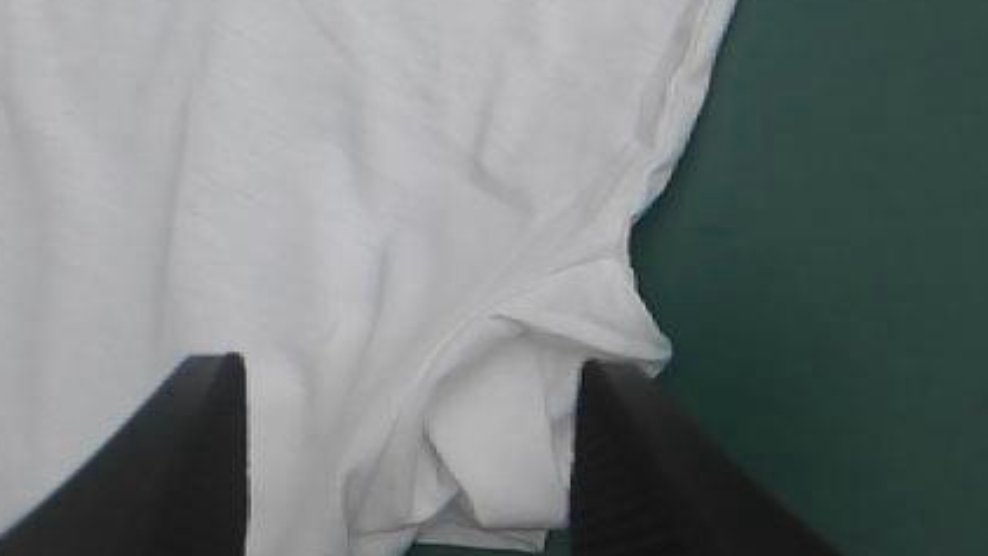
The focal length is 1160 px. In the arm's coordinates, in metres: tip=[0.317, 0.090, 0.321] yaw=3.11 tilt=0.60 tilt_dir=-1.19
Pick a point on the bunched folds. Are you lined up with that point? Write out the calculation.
Bunched folds: at (529, 437)
Spot straight below the gripper: (605, 388)
Error right in the picture ≈ -0.023 m
Error up in the picture ≈ -0.015 m
Picture right, in the arm's axes = (cos(yaw), sin(yaw)) = (cos(3.11), sin(3.11)) = (-1.000, 0.032)
Picture up, in the arm's axes = (-sin(yaw), cos(yaw)) = (-0.032, -1.000)
Move = error right * picture right + error up * picture up = -0.023 * (-1.000, 0.032) + (-0.015) * (-0.032, -1.000) = (0.023, 0.014) m
Goal = tip + move = (0.317, 0.090) + (0.023, 0.014) = (0.340, 0.104) m
Distance to move = sqrt(0.023^2 + 0.014^2) = 0.027 m
Lined up (within 0.02 m)? 0.027 >= 0.02, so no
